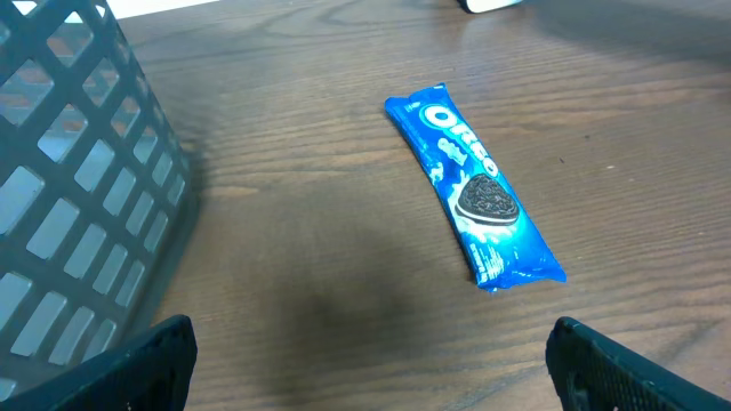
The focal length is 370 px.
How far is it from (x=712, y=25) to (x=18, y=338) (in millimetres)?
624

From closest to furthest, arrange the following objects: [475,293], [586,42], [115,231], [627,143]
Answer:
[115,231] → [475,293] → [627,143] → [586,42]

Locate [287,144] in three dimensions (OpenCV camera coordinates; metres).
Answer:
(-0.075, -0.057, 0.344)

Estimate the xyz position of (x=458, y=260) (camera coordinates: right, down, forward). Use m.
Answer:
(0.065, 0.040, 0.268)

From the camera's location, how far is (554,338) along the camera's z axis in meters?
0.09

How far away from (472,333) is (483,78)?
0.26 meters

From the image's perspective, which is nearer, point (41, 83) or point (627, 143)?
point (41, 83)

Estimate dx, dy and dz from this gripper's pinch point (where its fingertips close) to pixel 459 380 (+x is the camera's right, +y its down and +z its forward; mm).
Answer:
(57, 73, 130)

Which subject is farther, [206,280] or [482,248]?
[206,280]

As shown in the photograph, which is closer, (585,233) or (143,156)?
(143,156)

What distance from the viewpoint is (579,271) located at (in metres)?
0.26

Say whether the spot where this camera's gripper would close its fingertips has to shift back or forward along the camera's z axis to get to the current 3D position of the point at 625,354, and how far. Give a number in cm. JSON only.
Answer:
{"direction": "back", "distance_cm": 2.4}

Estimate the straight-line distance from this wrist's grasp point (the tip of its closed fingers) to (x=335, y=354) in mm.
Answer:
158

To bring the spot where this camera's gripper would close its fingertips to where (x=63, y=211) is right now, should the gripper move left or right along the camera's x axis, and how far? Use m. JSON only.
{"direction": "left", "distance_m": 0.140}

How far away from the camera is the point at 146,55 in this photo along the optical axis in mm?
443

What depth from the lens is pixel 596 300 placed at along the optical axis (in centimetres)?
24.5

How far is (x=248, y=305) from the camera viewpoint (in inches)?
10.28

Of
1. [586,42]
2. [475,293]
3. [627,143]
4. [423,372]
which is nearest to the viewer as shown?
[423,372]

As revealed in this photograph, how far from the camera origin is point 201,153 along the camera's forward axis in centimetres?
34.5

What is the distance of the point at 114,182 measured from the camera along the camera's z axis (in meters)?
0.20

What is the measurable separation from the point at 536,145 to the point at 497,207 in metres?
0.10

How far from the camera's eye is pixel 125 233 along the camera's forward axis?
0.682ft

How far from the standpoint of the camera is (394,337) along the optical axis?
242 millimetres

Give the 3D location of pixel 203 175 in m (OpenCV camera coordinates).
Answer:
(-0.147, -0.028, 0.331)

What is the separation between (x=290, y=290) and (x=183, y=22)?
413mm

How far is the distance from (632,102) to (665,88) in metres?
0.04

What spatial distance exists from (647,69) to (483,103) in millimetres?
171
